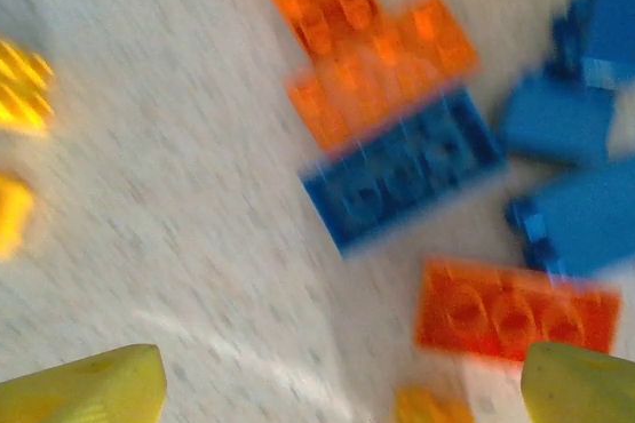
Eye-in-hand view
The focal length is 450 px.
If this photo is mirrored horizontally, which side of the red brick seen at 515,311 will the blue brick seen at 403,168 be on, right or left? Right.
With x set to the blue brick seen at 403,168's center column, would img[:, :x] contain the red brick seen at 515,311's center? No.
With pixel rows counted downward from the top edge, which has the larger row number, the blue brick seen at 403,168 or the red brick seen at 515,311? The red brick.
